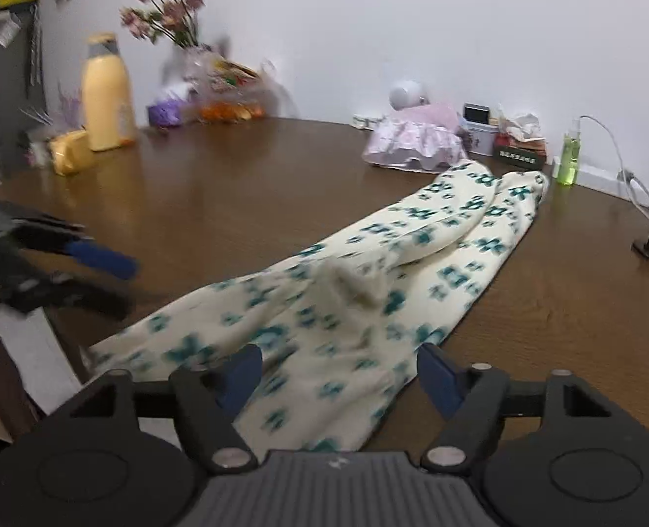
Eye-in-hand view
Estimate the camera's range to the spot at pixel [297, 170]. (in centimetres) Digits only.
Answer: 57.2
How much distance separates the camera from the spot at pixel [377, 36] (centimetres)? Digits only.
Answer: 73.0
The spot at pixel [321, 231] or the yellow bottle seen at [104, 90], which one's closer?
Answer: spot at pixel [321, 231]
